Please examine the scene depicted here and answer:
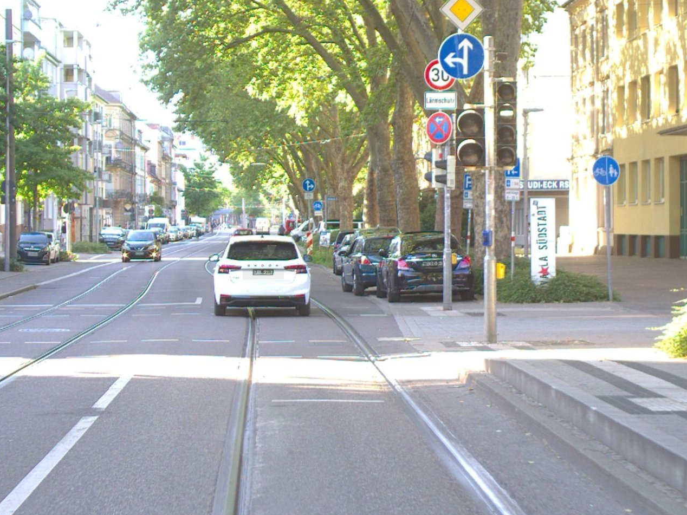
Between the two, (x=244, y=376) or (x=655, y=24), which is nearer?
(x=244, y=376)

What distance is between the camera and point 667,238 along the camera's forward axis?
76.6 m

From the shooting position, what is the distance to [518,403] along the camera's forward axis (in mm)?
14899

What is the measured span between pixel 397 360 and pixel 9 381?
5.07 metres

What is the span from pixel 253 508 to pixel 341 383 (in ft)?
26.6

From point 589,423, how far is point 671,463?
108 inches

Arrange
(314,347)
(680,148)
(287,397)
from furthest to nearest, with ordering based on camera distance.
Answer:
1. (680,148)
2. (314,347)
3. (287,397)

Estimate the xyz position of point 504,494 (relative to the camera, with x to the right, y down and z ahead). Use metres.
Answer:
(0.95, 1.38, 10.97)

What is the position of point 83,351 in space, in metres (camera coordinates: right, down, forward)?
(-3.30, 1.19, 23.48)

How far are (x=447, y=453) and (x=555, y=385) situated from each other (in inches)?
68.6

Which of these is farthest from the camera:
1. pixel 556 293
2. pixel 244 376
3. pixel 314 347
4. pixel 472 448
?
pixel 556 293

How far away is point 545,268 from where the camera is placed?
38014 millimetres

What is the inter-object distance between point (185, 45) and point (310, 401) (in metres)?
59.9

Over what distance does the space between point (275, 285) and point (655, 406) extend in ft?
63.5

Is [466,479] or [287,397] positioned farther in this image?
[287,397]

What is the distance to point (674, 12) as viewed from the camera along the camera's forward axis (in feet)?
244

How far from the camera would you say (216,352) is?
23179 millimetres

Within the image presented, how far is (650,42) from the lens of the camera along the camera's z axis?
7801 centimetres

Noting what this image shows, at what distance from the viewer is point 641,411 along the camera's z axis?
12501 millimetres

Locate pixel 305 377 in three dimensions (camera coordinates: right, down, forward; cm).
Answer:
(-40, 126, 1957)

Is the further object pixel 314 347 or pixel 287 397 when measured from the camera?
pixel 314 347

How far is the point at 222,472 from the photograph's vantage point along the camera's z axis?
38.5 feet

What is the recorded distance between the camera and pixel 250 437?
1391cm
